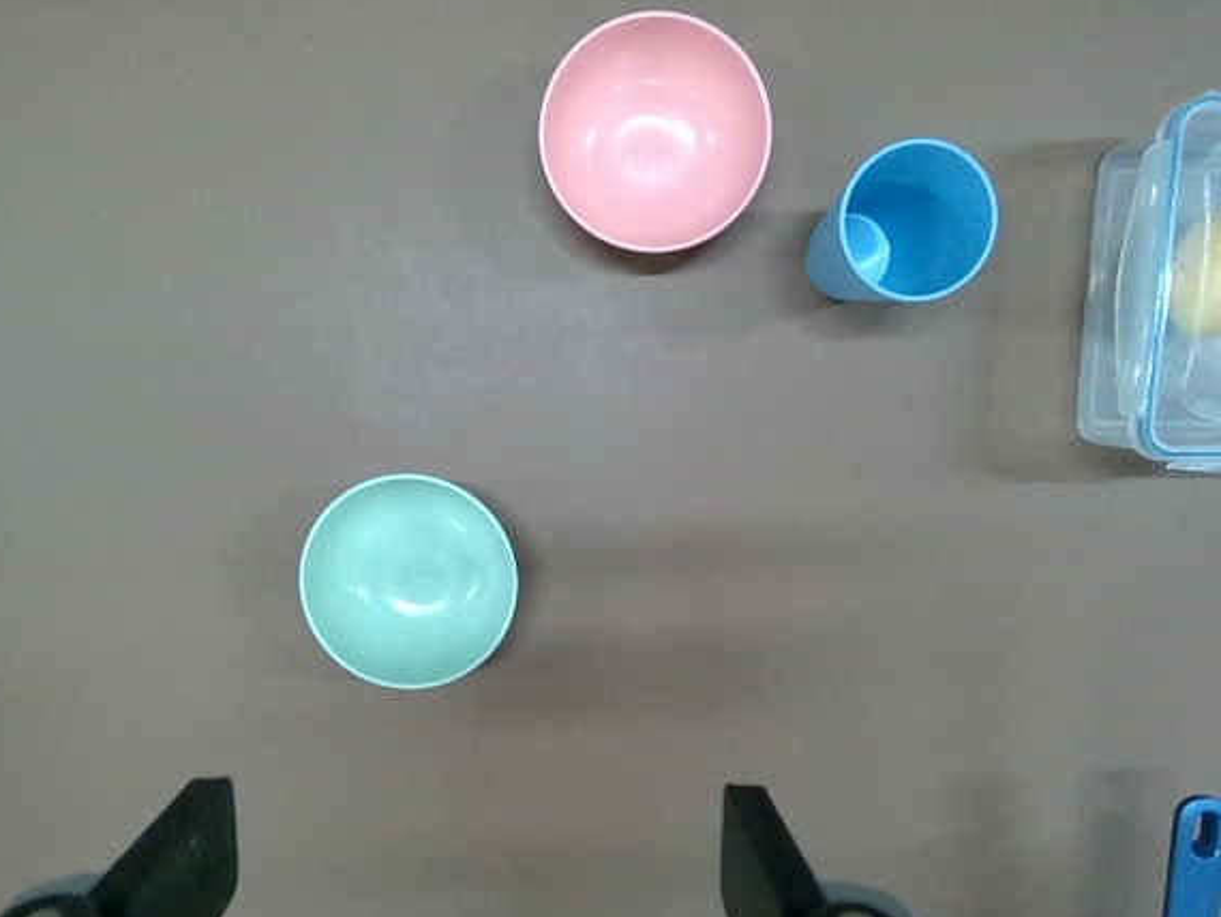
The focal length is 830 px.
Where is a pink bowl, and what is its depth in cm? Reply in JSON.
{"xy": [656, 123], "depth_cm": 51.6}
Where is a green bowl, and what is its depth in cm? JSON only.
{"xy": [410, 566], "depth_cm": 56.0}
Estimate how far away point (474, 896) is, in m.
0.593
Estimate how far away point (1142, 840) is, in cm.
58.5
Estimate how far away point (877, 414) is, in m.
0.553
